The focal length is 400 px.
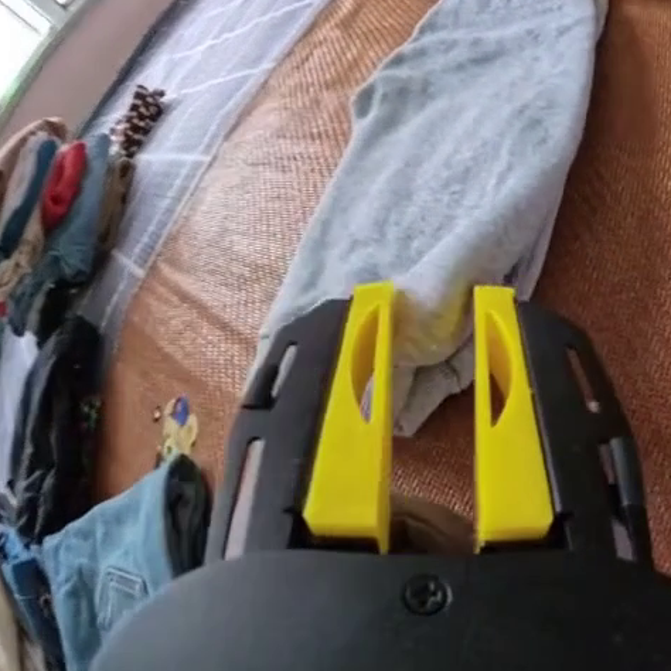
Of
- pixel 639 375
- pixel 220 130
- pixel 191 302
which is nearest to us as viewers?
pixel 639 375

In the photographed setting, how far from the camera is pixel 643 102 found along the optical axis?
256 millimetres

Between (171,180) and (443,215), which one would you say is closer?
(443,215)

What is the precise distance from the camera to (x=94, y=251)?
86.8 centimetres

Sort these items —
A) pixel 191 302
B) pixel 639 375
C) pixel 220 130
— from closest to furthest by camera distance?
pixel 639 375
pixel 191 302
pixel 220 130

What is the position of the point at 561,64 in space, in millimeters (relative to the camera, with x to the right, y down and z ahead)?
(216, -274, 295)

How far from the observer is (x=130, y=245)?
2.742 feet

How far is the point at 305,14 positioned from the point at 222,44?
18.05 inches

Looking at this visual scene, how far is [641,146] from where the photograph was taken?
0.826 ft

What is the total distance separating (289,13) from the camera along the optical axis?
86.9cm

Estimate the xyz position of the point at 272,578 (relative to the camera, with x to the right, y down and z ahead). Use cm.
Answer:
(-1.1, 3.7, 5.6)

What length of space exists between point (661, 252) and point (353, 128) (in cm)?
39.1

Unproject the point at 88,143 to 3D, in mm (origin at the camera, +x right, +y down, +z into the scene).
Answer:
(-721, -494, 943)

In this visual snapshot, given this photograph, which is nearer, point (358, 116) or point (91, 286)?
point (358, 116)

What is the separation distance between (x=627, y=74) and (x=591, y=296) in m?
0.26

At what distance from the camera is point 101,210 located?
913mm

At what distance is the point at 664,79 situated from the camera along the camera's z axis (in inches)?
9.63

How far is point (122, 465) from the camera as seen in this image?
0.60 m

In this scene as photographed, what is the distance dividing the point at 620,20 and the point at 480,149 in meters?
0.28

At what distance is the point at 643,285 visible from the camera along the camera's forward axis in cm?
23.4

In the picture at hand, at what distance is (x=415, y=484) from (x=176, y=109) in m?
1.24

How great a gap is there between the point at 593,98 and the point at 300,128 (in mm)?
440

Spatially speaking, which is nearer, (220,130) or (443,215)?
(443,215)
